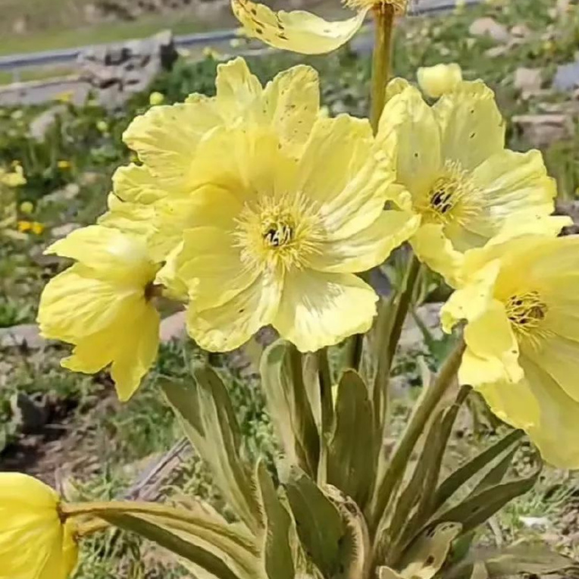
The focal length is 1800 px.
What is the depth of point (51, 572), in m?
0.771
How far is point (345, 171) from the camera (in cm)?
74.5
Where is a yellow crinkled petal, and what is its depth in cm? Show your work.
Position in the image: (293, 27)
Edges: (235, 15), (354, 35)
Apparent span = sqrt((354 - 235)**2 + (35 - 15)**2) = 121 px
Actual span ~ 5.3 cm
Depth = focal length * actual span / apparent span = 1800 * 5.3 / 121 = 78.8 cm
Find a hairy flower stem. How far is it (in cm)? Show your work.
Position in the image: (416, 430)
Edges: (371, 527), (461, 339)
Apparent span = sqrt((461 - 371)**2 + (527 - 339)**2) = 208 px
Actual span ~ 9.7 cm
Depth = focal length * actual span / apparent span = 1800 * 9.7 / 208 = 83.9 cm
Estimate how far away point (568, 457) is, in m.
0.754
